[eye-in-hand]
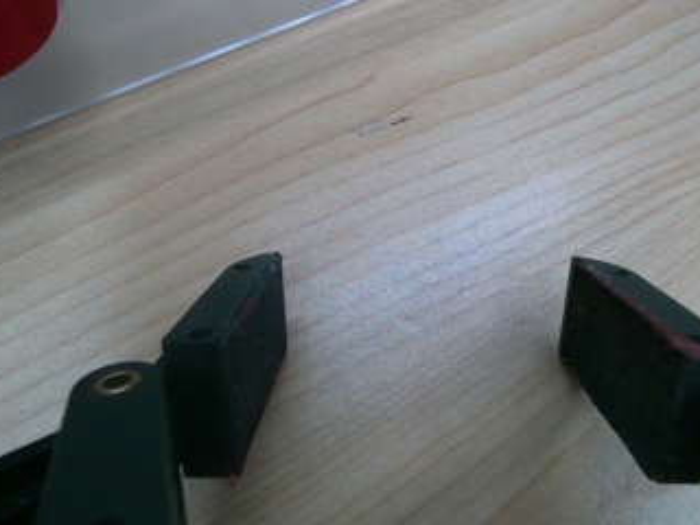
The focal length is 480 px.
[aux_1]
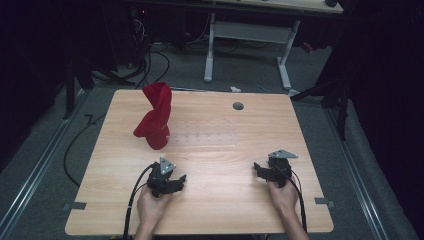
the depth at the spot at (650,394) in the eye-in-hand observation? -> It's 3.2 inches away.
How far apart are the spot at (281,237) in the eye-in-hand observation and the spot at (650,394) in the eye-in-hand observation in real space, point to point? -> Estimated: 4.7 inches.
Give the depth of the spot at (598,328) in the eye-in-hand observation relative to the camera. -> 4.0 inches from the camera.
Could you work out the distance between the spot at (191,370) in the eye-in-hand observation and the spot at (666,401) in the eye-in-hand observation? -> Best guess: 3.2 inches.
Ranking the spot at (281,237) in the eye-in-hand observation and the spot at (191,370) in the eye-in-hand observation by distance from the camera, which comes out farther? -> The spot at (281,237) in the eye-in-hand observation, it's more distant.
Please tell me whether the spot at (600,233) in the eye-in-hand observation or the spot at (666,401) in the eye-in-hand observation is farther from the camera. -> Farther: the spot at (600,233) in the eye-in-hand observation
